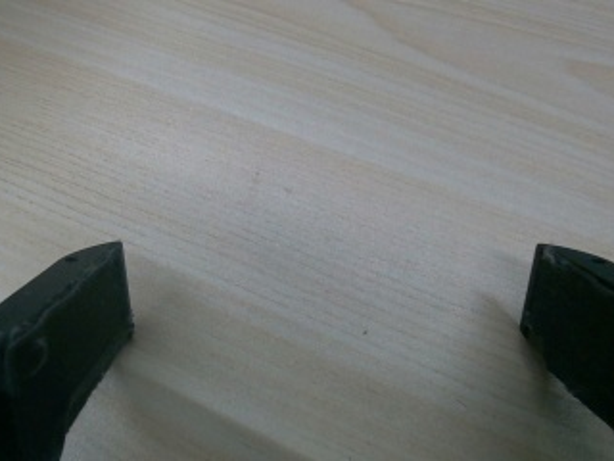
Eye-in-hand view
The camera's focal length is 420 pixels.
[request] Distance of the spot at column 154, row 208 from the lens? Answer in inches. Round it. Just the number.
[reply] 4
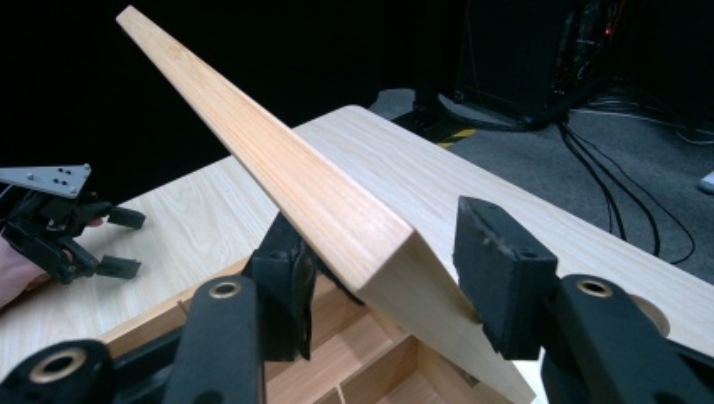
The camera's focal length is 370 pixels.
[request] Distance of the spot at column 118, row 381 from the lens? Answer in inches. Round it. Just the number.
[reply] 2
